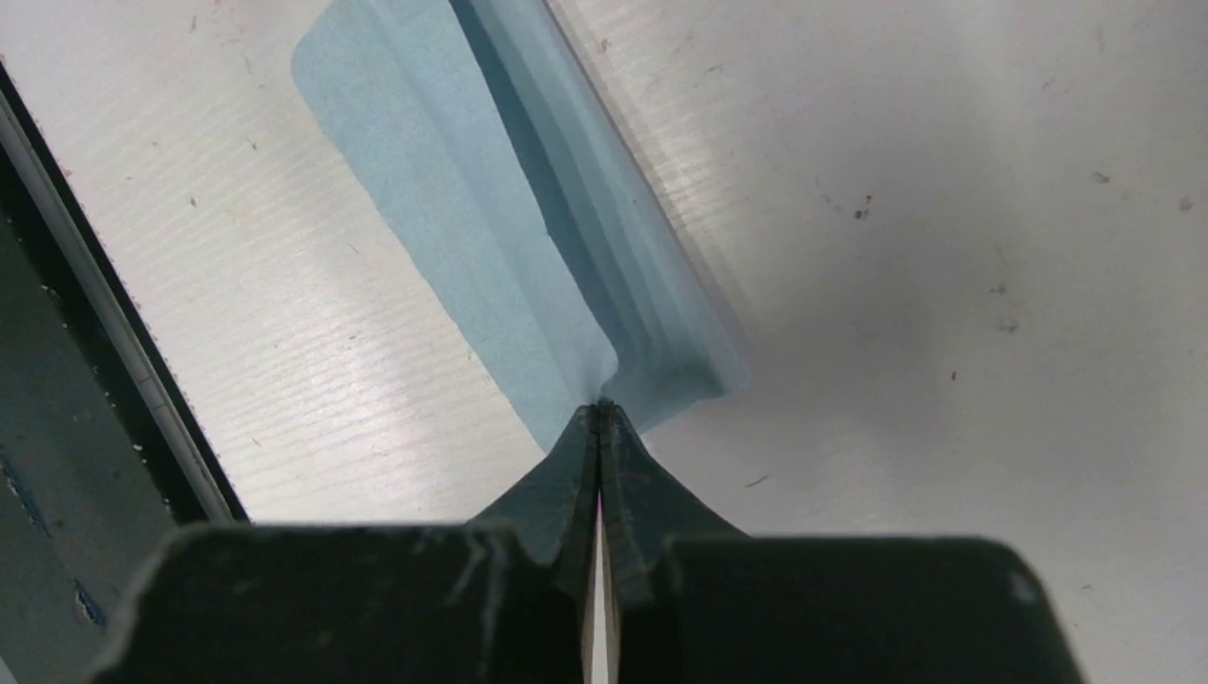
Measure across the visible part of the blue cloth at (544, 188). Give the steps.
Physical size ≈ 6.6 cm
Opposite edges: (414, 264), (622, 144)
Apparent size = √((622 − 414)² + (264 − 144)²) = 240 px
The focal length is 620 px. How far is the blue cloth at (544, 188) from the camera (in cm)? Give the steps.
Distance = focal length × physical size / apparent size = 620 × 6.6 / 240 = 17.1 cm
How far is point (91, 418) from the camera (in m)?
0.22
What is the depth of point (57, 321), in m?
0.21
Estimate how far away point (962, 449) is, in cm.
14.8
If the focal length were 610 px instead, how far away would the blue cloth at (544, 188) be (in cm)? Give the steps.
Distance = focal length × physical size / apparent size = 610 × 6.6 / 240 = 16.8 cm
